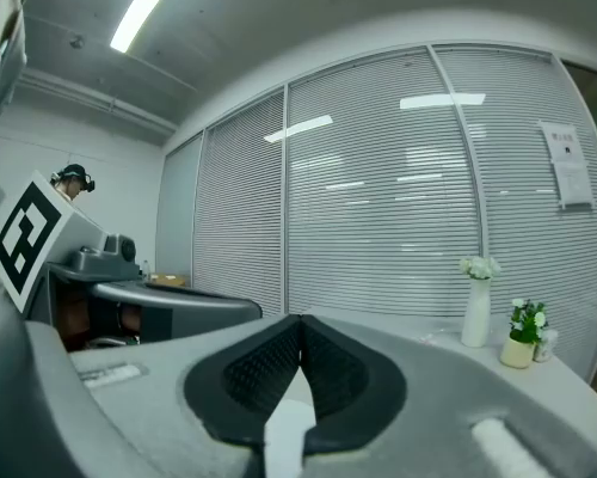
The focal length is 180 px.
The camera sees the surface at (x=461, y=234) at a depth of 70 centimeters.
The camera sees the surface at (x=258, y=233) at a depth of 126 centimeters.
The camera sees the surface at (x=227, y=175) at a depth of 145 centimeters.
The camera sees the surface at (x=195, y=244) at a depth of 164 centimeters.
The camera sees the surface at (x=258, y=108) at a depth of 133 centimeters.
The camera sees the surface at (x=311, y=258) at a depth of 108 centimeters.
